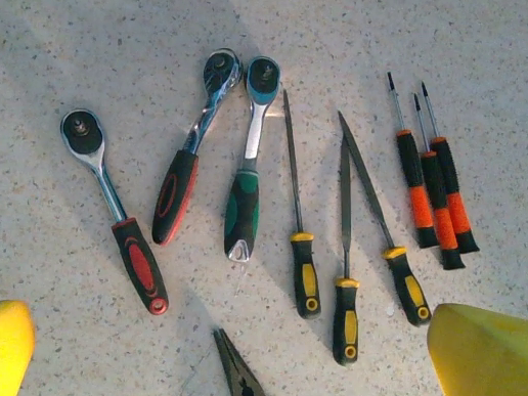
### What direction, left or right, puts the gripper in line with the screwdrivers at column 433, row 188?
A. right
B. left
A

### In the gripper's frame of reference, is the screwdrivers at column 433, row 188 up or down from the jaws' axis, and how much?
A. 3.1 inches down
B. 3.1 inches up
A

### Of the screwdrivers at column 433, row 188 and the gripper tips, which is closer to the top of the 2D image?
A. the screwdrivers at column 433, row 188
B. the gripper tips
A

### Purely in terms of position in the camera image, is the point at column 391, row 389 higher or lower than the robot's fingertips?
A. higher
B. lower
B

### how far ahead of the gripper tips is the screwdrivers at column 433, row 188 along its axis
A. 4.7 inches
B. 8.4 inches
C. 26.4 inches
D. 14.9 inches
B

